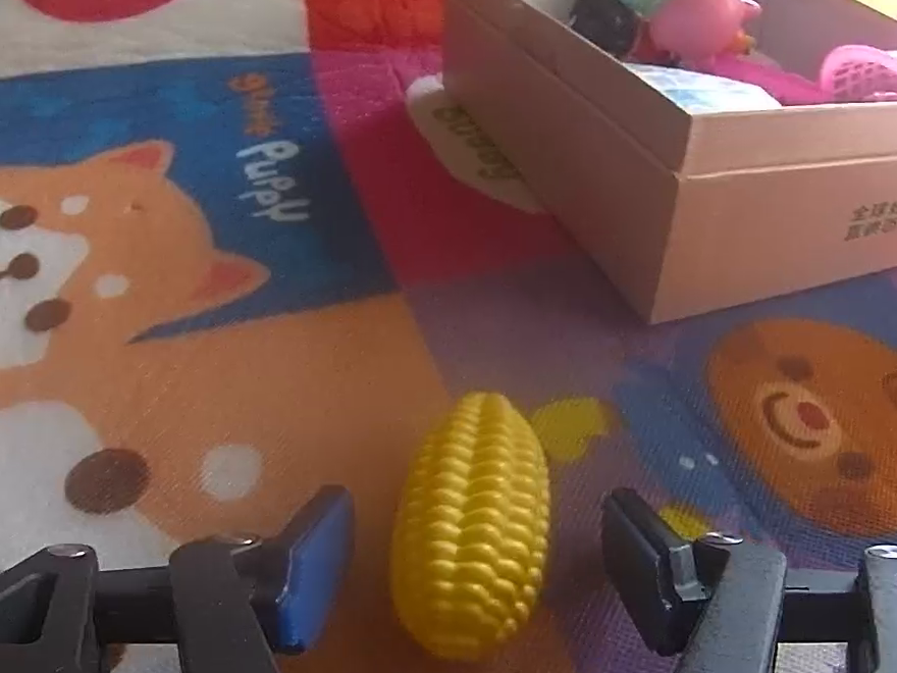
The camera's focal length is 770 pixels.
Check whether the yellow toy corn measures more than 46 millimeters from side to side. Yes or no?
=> No.
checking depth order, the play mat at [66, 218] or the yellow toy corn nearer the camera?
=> The yellow toy corn.
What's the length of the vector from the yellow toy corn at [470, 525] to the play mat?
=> Approx. 219 millimeters.
